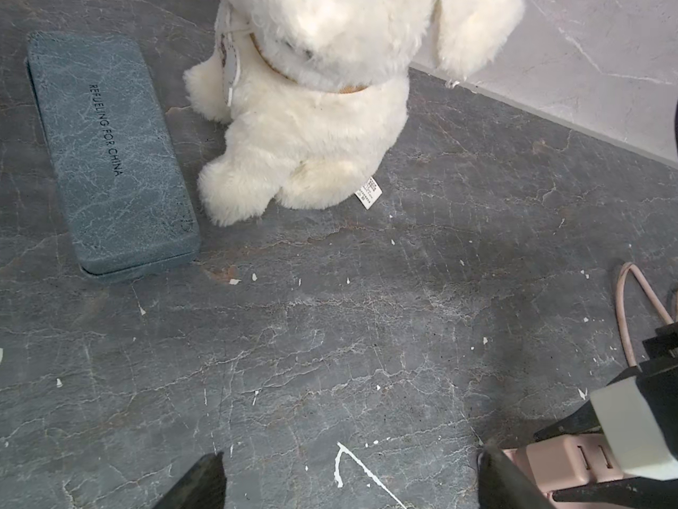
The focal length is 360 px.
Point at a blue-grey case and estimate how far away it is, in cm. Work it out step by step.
Position in the image: (127, 209)
Edges: (74, 34), (147, 273)
Apparent span = sqrt((147 - 74)^2 + (273 - 34)^2) = 250 px
Physical span ≈ 16.1 cm
Distance from the camera = focal length * physical span / apparent span = 360 * 16.1 / 250 = 23.2 cm
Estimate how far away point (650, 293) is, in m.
0.42
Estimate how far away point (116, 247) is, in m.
0.20
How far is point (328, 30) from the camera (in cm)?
13.5
